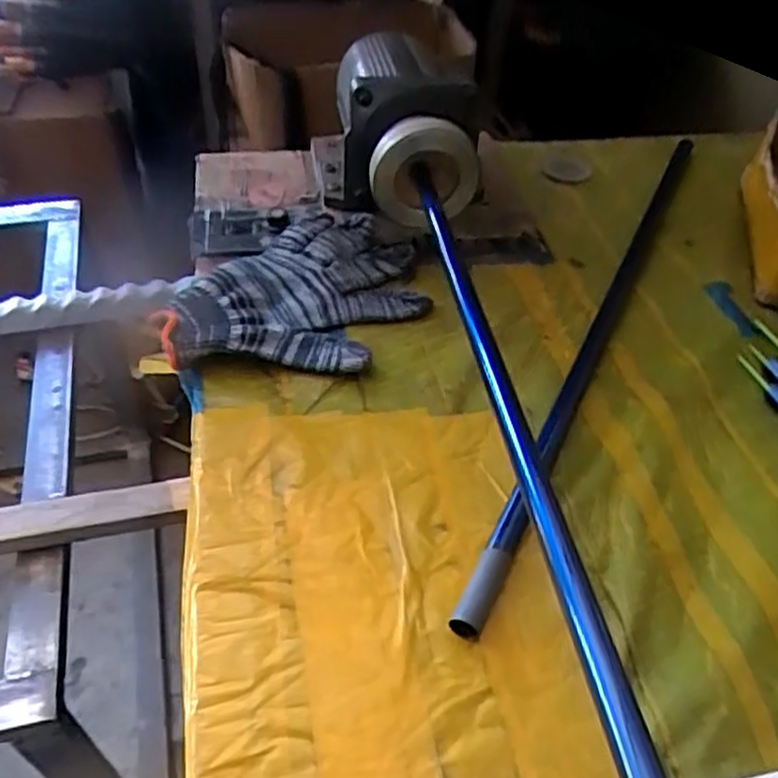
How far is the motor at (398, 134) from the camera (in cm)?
54.3
